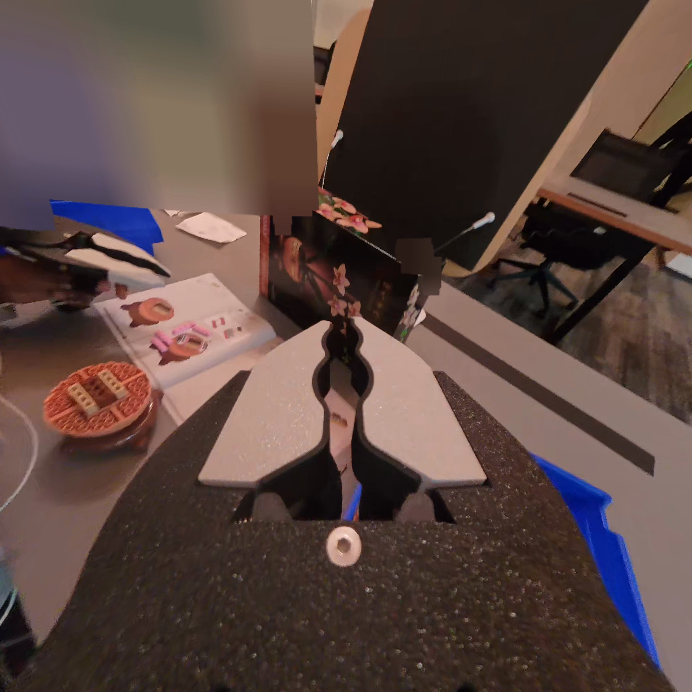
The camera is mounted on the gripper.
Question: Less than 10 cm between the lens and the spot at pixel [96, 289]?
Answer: No

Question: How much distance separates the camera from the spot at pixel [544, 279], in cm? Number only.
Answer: 203.6

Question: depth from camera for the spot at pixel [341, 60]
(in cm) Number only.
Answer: 40.8

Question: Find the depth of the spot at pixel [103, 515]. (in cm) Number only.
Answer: 25.7

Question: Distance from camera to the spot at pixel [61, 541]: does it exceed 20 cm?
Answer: Yes

